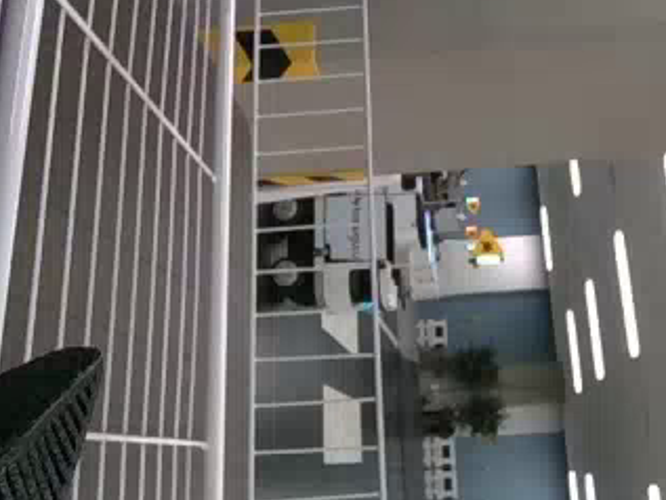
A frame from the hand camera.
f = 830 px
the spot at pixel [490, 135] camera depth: 210.9 cm.
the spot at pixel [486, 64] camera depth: 171.7 cm.
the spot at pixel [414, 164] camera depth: 232.7 cm.
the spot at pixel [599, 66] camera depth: 173.5 cm.
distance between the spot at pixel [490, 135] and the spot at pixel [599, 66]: 42.5 cm.
